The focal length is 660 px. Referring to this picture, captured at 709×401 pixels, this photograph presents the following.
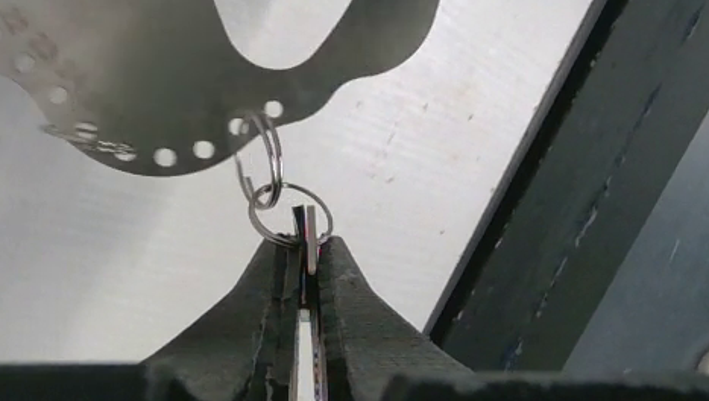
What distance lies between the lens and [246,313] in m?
0.097

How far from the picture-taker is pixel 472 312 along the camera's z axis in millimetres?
371

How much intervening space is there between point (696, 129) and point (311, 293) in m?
0.380

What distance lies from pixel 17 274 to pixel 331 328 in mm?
161

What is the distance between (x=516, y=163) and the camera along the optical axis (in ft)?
1.121

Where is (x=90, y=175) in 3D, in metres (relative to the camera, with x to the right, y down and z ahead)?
(-0.087, -0.008, 0.213)

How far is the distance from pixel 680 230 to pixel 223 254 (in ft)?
1.160

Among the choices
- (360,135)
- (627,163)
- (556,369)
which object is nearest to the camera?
(360,135)

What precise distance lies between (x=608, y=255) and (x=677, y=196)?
72 millimetres

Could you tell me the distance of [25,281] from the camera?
21.4 cm

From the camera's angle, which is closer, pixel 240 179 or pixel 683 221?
pixel 240 179

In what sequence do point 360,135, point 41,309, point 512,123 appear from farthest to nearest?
1. point 512,123
2. point 360,135
3. point 41,309

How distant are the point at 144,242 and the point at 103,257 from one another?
1.5 centimetres

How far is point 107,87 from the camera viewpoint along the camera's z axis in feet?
0.505

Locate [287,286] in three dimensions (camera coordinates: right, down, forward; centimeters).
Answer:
(-1.1, 1.4, 11.1)

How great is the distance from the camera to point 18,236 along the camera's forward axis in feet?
0.679

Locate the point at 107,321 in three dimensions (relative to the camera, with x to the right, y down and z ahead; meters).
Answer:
(-0.091, 0.044, 0.239)

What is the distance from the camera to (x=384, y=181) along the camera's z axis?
0.290m

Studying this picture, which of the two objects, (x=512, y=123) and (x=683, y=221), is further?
(x=683, y=221)

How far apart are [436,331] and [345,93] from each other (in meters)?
0.164

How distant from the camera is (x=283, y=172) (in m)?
0.257

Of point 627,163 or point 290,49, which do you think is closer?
point 290,49

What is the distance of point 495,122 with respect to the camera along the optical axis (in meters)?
0.315
